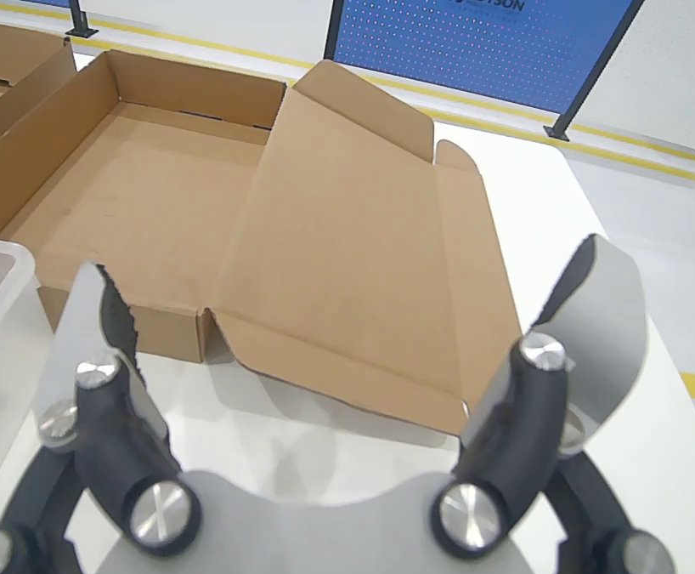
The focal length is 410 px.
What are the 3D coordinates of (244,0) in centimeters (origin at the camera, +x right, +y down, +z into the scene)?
(-55.7, -155.9, 201.0)

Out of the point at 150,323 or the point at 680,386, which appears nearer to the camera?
the point at 150,323

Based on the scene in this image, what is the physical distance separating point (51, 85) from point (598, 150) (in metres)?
2.70

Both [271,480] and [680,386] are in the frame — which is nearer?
[271,480]

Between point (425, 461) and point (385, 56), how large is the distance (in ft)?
7.83

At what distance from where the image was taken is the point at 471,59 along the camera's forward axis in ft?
7.13

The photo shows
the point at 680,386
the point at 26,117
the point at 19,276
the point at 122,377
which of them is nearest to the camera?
the point at 122,377

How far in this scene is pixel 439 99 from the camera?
236.9 cm

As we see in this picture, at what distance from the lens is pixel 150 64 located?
0.43 m

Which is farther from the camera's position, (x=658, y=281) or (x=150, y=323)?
(x=658, y=281)

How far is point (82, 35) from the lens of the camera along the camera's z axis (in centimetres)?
205.3

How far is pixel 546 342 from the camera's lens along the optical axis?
8.3 centimetres

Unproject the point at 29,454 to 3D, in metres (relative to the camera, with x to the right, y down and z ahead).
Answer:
(-0.194, 0.104, 0.239)

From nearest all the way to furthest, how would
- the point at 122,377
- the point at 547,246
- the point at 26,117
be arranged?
1. the point at 122,377
2. the point at 26,117
3. the point at 547,246

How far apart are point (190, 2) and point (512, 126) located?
1.99 metres

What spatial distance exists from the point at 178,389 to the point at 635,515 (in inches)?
13.19

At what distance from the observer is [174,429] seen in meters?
0.27

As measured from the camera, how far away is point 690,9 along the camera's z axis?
1.86 metres

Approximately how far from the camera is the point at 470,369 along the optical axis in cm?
33.9

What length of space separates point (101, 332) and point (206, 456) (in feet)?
0.67

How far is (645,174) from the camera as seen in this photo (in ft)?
7.42

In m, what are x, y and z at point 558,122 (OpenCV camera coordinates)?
(1.282, -0.991, 2.407)

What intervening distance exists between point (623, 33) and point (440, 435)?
2.59 m
